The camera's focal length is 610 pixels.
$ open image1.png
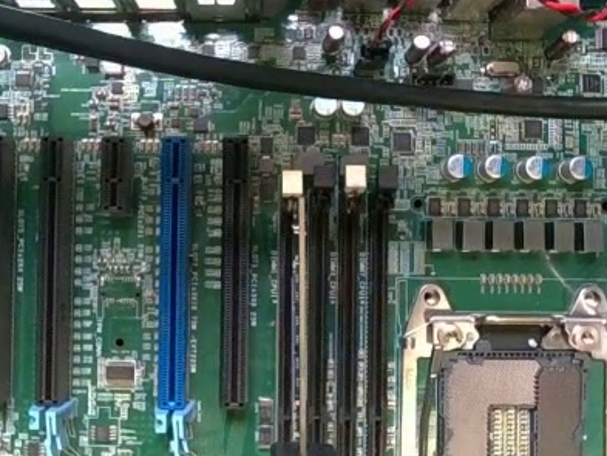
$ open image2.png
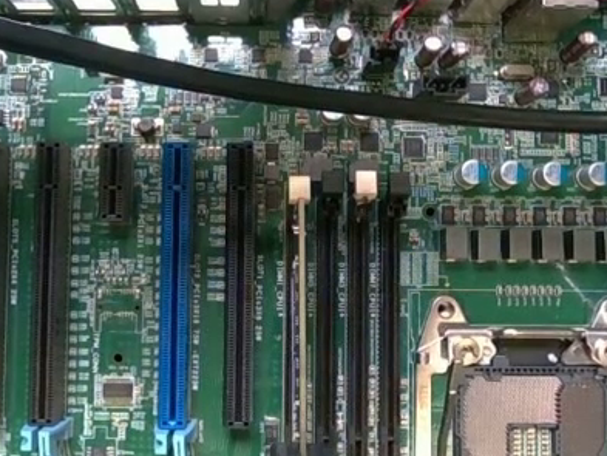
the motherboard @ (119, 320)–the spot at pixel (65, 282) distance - 0.9 inches
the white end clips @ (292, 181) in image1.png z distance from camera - 7.6 inches
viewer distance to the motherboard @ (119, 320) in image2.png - 7.7 inches
